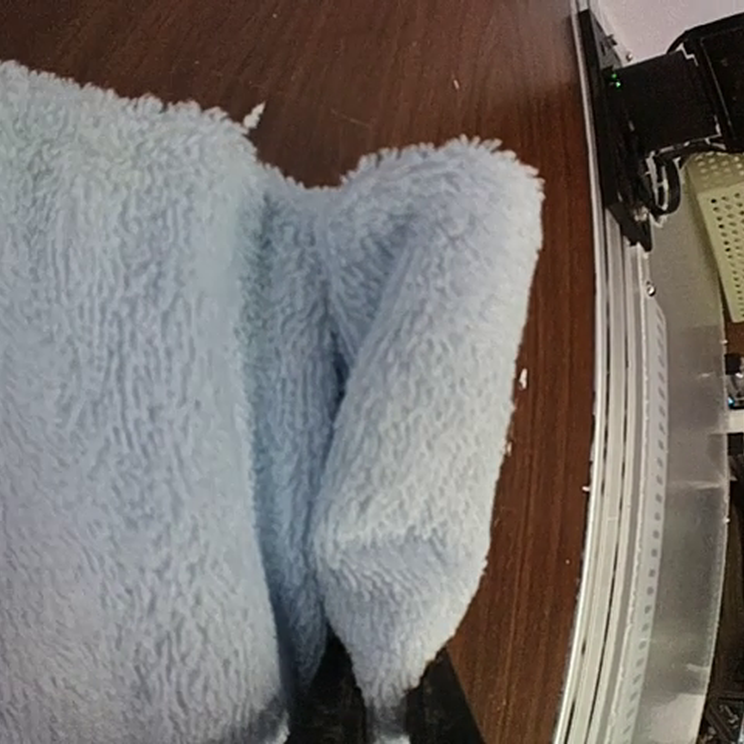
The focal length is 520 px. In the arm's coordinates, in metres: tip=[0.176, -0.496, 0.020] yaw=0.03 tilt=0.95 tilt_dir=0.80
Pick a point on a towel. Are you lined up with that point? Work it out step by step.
Towel: pixel (413, 467)
Spot straight below the gripper: (375, 655)
Gap right in the image ≈ -0.013 m, after correcting for the viewing angle (in raw pixels, the point is right of the landing spot)
Gap up in the image ≈ 0.037 m
Image right, in the arm's axes = (cos(yaw), sin(yaw)) = (cos(0.03), sin(0.03)) = (1.000, 0.030)
Image up, in the arm's axes = (-sin(yaw), cos(yaw)) = (-0.030, 1.000)
Move = gap right · image right + gap up · image up = -0.013 · (1.000, 0.030) + 0.037 · (-0.030, 1.000) = (-0.014, 0.037) m
Goal = tip + move = (0.176, -0.496) + (-0.014, 0.037) = (0.162, -0.459) m
Distance to move = √((-0.014)² + 0.037²) = 0.040 m
Lined up (within 0.02 m)? 0.040 ≥ 0.02, so no
